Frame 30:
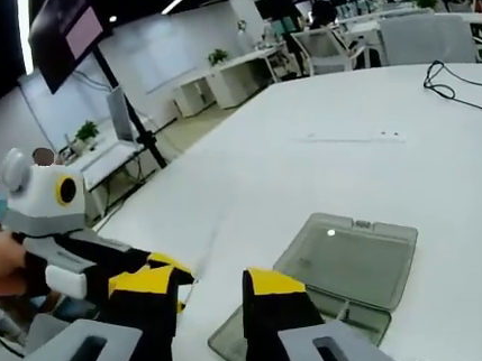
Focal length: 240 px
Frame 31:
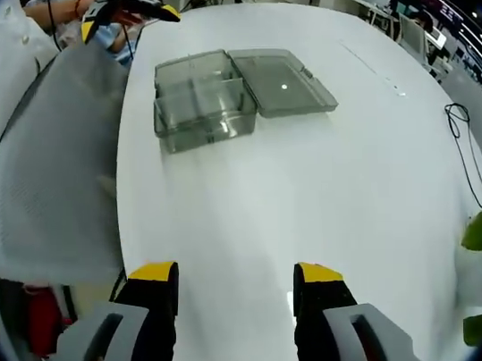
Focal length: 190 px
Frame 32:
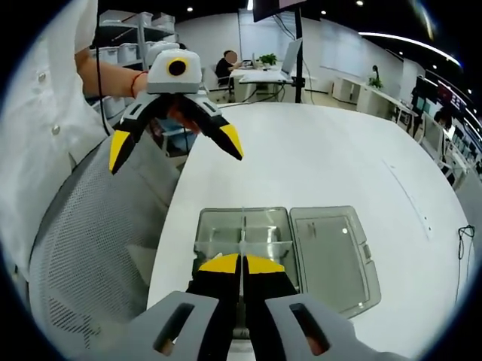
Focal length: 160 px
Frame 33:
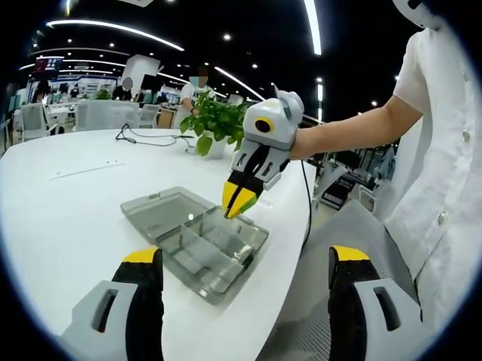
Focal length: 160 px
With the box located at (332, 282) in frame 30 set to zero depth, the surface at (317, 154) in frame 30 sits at 0.27 m.
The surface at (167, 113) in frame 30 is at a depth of 4.90 m.
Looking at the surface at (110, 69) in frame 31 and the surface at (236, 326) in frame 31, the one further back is the surface at (110, 69) in frame 31.
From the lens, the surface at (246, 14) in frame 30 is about 4.83 m away.
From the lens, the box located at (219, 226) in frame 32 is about 0.22 m away.
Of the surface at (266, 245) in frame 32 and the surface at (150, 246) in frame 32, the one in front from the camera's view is the surface at (266, 245) in frame 32.
